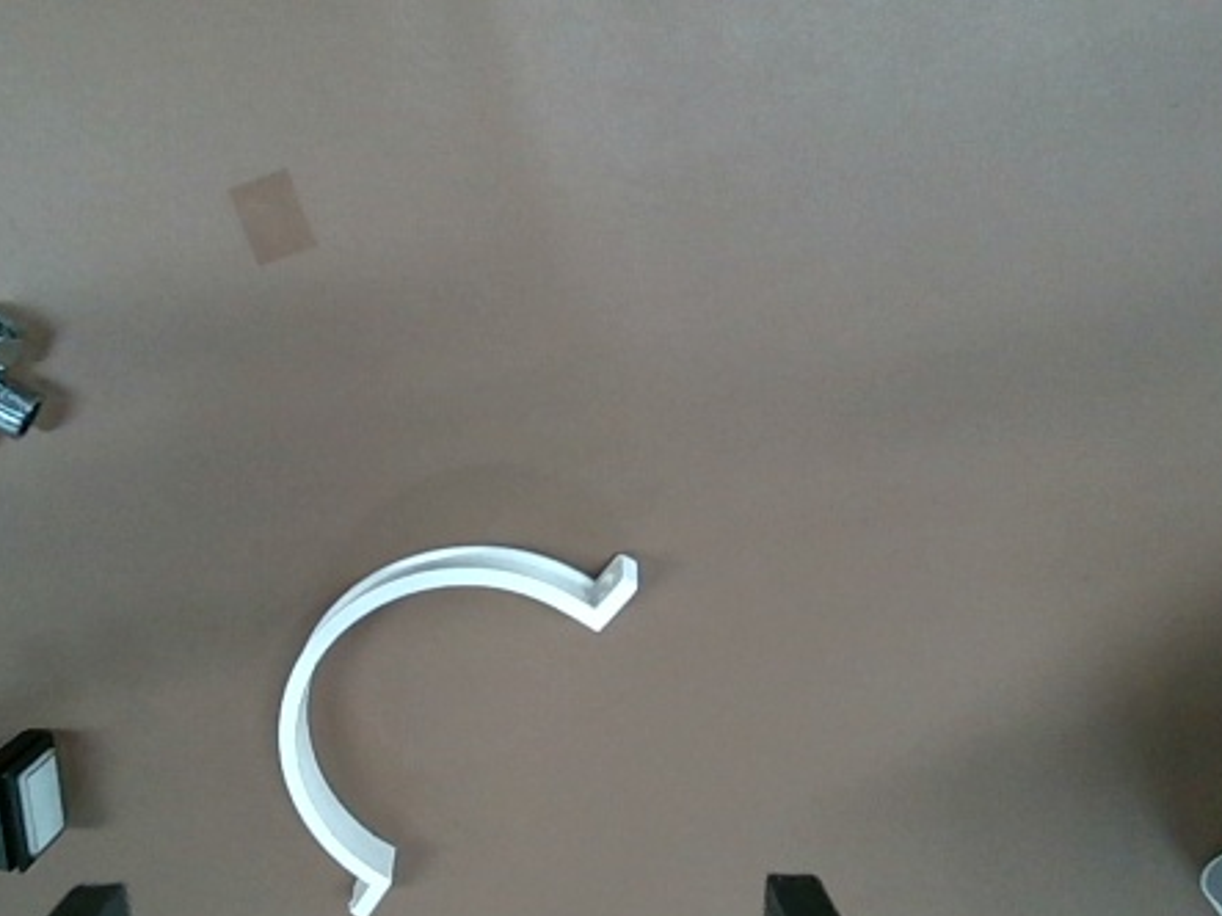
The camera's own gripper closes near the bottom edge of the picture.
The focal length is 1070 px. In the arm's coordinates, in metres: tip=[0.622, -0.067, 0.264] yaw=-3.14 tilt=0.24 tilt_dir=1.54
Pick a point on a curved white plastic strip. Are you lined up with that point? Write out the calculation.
Curved white plastic strip: at (533, 578)
Where the gripper would land: (497, 434)
Offset right in the image ≈ 0.013 m
Offset up in the image ≈ -0.054 m
Image right, in the arm's axes = (cos(yaw), sin(yaw)) = (cos(-3.14), sin(-3.14)) = (-1.000, -0.002)
Image up, in the arm's axes = (-sin(yaw), cos(yaw)) = (0.002, -1.000)
Move = offset right × image right + offset up × image up = 0.013 × (-1.000, -0.002) + (-0.054) × (0.002, -1.000) = (-0.013, 0.054) m
Target = tip + move = (0.622, -0.067) + (-0.013, 0.054) = (0.609, -0.013) m
Distance to move = √((-0.013)² + 0.054²) = 0.056 m
Lined up (within 0.02 m)? 0.056 ≥ 0.02, so no
